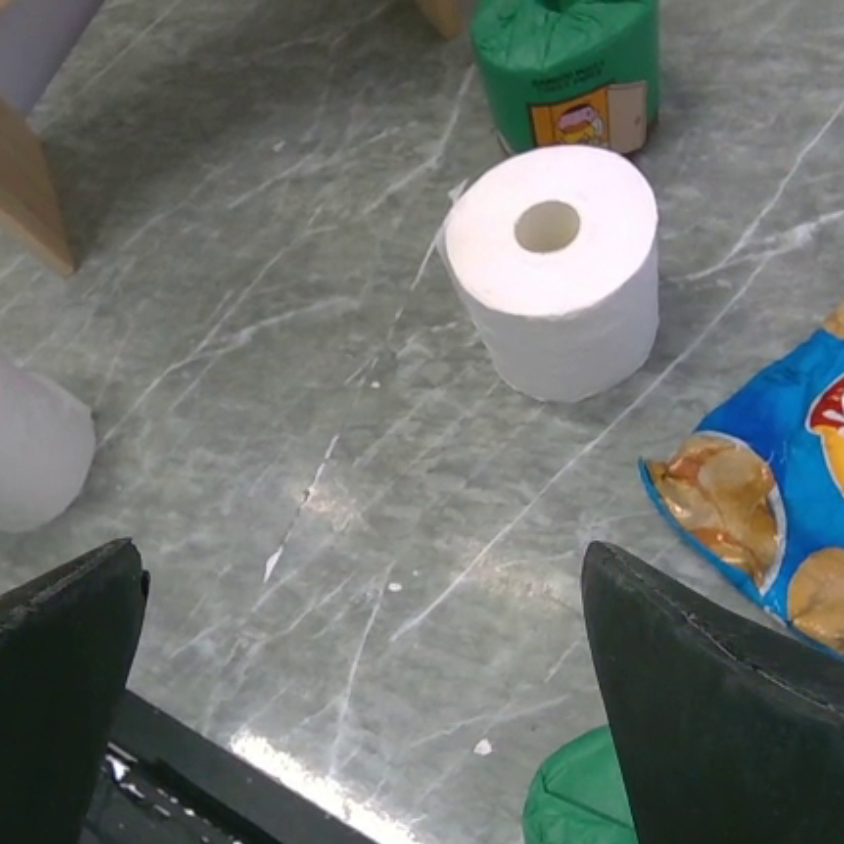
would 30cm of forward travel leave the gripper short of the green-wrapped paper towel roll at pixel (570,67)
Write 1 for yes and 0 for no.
1
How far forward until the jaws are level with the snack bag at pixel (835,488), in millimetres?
160mm from the fingertips.
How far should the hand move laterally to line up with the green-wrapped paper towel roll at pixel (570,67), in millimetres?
My estimate is 109mm to the right.
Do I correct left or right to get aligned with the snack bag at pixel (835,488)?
Going by the photo, right.
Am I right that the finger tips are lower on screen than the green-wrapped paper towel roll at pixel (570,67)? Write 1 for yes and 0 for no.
1.
